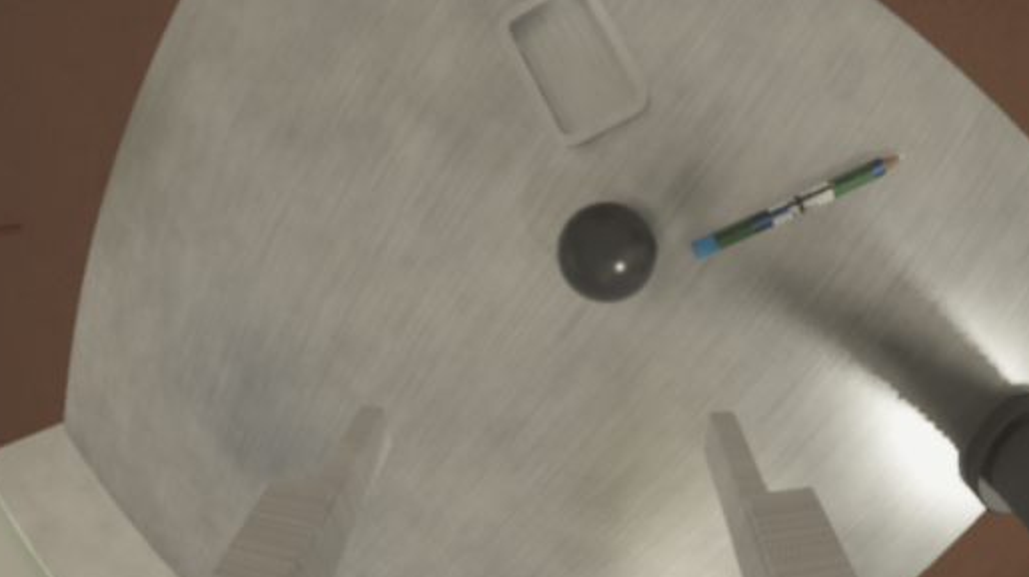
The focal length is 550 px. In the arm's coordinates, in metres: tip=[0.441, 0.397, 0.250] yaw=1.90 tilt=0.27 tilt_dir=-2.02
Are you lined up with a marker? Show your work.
Marker: at (794, 206)
Spot straight below the gripper: (614, 312)
Gap right in the image ≈ 0.105 m
Gap up in the image ≈ 0.068 m
Image right, in the arm's axes = (cos(yaw), sin(yaw)) = (cos(1.90), sin(1.90)) = (-0.323, 0.946)
Image up, in the arm's axes = (-sin(yaw), cos(yaw)) = (-0.946, -0.323)
Move = gap right * image right + gap up * image up = 0.105 * (-0.323, 0.946) + 0.068 * (-0.946, -0.323) = (-0.098, 0.077) m
Target = tip + move = (0.441, 0.397) + (-0.098, 0.077) = (0.343, 0.474) m
Distance to move = sqrt((-0.098)^2 + 0.077^2) = 0.125 m
Lined up (within 0.02 m)? 0.125 >= 0.02, so no
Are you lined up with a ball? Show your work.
Ball: at (606, 252)
Spot straight below the gripper: (614, 312)
Gap right in the image ≈ 0.003 m
Gap up in the image ≈ 0.044 m
Image right, in the arm's axes = (cos(yaw), sin(yaw)) = (cos(1.90), sin(1.90)) = (-0.323, 0.946)
Image up, in the arm's axes = (-sin(yaw), cos(yaw)) = (-0.946, -0.323)
Move = gap right * image right + gap up * image up = 0.003 * (-0.323, 0.946) + 0.044 * (-0.946, -0.323) = (-0.043, -0.011) m
Target = tip + move = (0.441, 0.397) + (-0.043, -0.011) = (0.398, 0.386) m
Distance to move = sqrt((-0.043)^2 + (-0.011)^2) = 0.044 m
Lined up (within 0.02 m)? 0.044 >= 0.02, so no
